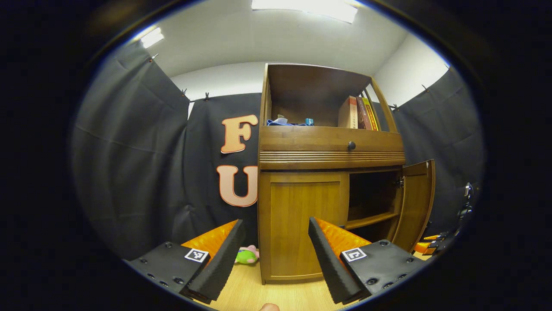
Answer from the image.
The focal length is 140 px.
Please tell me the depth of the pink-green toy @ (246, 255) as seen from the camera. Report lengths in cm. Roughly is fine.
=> 57 centimetres.
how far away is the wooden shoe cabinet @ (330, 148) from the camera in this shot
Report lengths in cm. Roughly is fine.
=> 40 centimetres.
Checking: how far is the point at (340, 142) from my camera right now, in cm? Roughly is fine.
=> 40 centimetres.
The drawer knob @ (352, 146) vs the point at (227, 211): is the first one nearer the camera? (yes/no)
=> Yes.
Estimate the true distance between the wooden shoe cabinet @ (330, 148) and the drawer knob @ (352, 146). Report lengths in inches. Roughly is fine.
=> 3 inches.
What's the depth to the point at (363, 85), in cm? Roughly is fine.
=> 62 centimetres.
